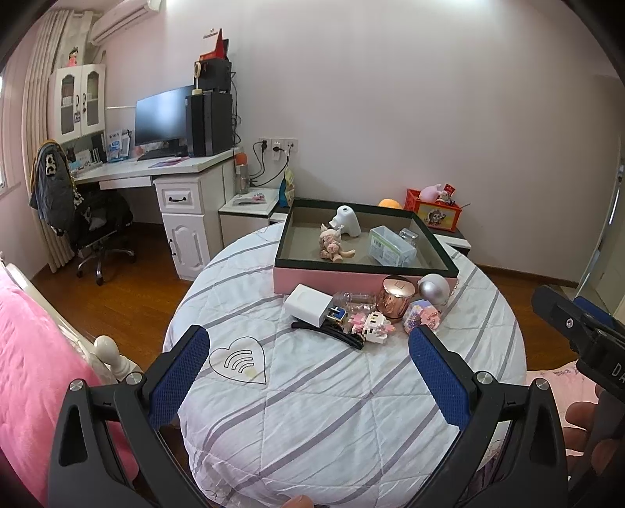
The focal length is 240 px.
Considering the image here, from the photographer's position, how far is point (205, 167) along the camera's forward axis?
1.031 m

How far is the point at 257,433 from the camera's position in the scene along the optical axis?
17.5 centimetres

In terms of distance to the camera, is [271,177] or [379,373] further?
[271,177]

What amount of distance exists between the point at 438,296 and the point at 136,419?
0.325 metres

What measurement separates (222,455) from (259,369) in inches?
4.13

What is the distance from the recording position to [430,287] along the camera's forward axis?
0.287 meters

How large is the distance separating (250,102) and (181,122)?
0.463m

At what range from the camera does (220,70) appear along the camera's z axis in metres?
0.967

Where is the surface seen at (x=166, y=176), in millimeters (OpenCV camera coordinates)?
(-717, -414, 1026)

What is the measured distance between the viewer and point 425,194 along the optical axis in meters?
1.268

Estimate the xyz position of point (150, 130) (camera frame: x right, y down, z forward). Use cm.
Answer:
(-107.1, -86.8, 122.6)

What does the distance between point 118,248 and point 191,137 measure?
1124mm

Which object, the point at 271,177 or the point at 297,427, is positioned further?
the point at 271,177

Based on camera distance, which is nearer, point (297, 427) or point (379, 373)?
point (297, 427)

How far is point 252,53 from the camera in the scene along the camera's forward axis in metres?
1.062

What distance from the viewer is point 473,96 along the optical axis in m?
0.996

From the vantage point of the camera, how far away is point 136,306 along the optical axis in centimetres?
114.9
